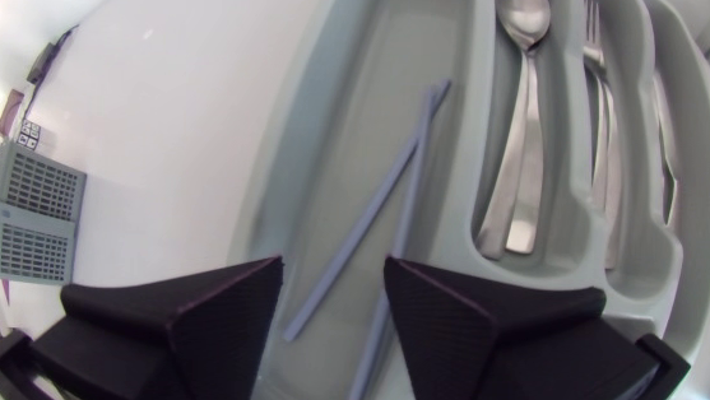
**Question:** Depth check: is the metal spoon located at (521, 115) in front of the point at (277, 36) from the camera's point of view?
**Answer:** Yes.

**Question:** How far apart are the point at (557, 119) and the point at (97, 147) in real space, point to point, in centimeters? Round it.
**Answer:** The distance is about 43 cm.

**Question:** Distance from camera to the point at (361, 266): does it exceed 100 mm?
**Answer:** Yes.

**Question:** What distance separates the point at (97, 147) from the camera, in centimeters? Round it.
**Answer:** Estimated at 24 cm.

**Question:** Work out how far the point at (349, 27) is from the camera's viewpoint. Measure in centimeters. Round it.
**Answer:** Looks like 15 cm.

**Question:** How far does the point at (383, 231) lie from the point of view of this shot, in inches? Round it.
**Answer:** That's 6 in.

